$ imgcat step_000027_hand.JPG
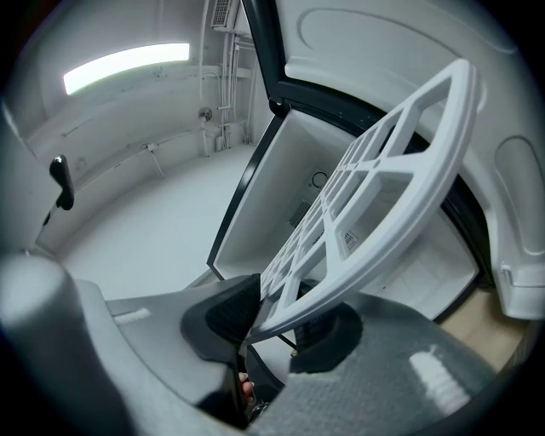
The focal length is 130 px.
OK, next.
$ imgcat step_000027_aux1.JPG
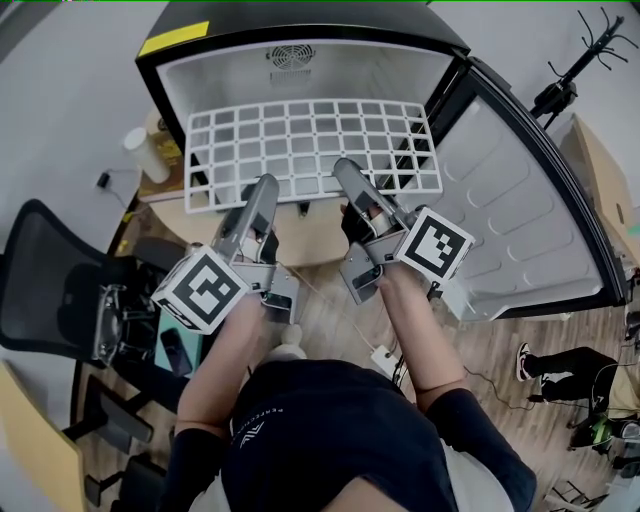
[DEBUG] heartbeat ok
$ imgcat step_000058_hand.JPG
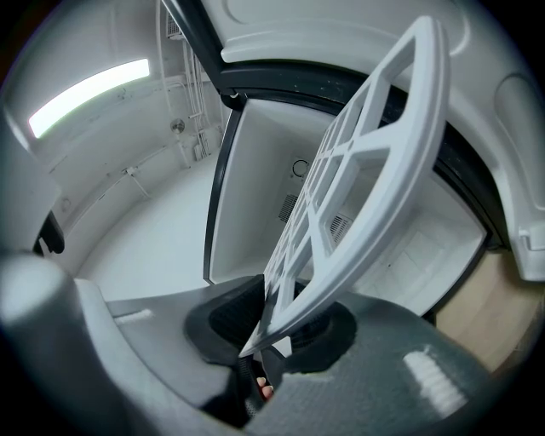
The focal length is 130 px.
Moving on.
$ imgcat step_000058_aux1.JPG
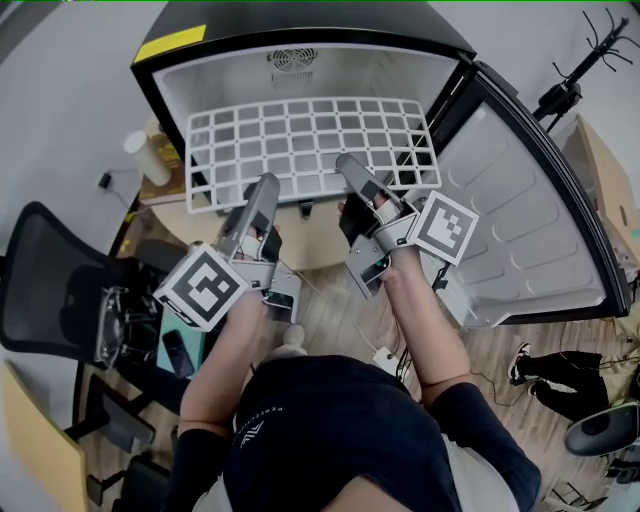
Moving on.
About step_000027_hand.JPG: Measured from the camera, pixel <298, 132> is 18.9 centimeters away.
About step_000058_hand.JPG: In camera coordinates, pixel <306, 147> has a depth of 27.6 centimeters.
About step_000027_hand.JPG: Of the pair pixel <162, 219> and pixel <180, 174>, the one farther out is pixel <180, 174>.
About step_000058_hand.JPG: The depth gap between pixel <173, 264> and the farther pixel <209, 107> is 57.0 centimeters.
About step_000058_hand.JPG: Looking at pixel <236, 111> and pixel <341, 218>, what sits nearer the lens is pixel <236, 111>.
